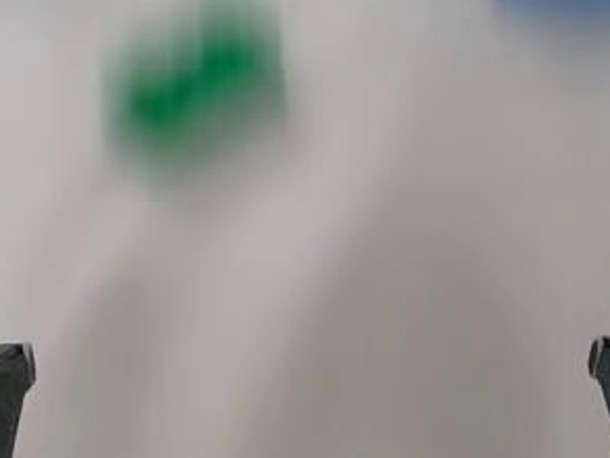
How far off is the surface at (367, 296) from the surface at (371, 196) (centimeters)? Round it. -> 2
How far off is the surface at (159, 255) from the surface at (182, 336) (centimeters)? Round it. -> 2
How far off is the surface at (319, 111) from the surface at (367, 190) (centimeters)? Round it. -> 2
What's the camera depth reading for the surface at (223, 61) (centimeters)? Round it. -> 17
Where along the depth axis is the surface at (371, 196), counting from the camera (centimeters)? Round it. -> 16
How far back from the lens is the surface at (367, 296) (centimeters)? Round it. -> 14
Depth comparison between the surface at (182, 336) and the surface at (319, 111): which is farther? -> surface at (319, 111)
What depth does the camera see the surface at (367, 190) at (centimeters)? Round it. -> 16
